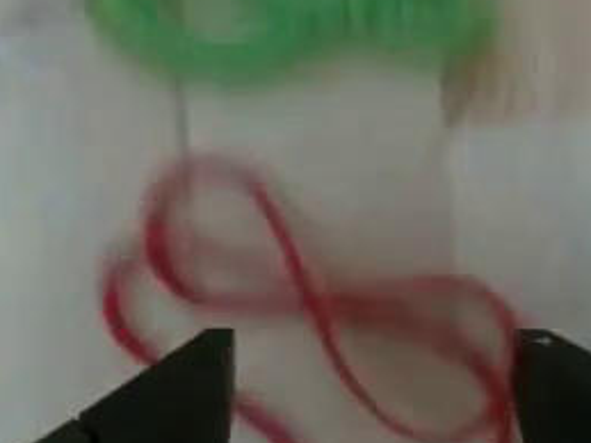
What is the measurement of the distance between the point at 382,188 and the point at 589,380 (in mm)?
48

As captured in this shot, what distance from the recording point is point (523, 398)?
99mm

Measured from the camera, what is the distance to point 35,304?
0.446 ft

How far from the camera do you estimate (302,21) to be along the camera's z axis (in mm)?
123

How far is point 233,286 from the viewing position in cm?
12.6

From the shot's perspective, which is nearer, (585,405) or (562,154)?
(585,405)

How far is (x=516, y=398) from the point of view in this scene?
0.338ft

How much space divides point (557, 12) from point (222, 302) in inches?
2.82

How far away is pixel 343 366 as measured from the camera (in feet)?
0.40

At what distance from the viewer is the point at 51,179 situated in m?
0.14

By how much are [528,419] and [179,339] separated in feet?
0.20

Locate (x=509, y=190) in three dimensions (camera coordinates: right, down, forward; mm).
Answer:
(34, -5, 116)

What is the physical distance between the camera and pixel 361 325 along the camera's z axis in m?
0.12

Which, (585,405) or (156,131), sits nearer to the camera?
(585,405)

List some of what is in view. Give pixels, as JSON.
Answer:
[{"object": "twisted red rubber band", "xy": [316, 355]}, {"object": "green rubber band", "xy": [284, 1]}]

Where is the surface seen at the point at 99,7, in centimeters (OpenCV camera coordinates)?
(-3.5, -3.8, 13.2)

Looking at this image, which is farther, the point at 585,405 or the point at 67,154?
the point at 67,154

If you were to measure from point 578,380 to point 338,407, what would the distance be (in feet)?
0.15
